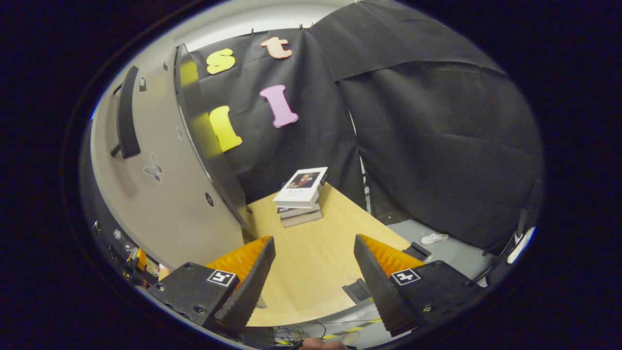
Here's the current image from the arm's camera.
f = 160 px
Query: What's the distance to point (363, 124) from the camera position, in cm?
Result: 83.9
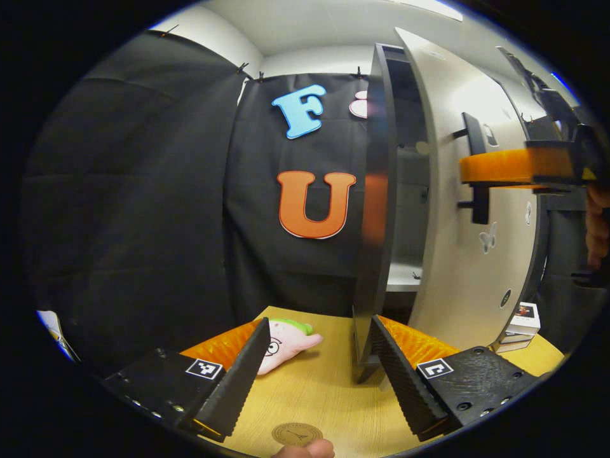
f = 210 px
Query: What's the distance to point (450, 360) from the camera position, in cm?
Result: 5.7
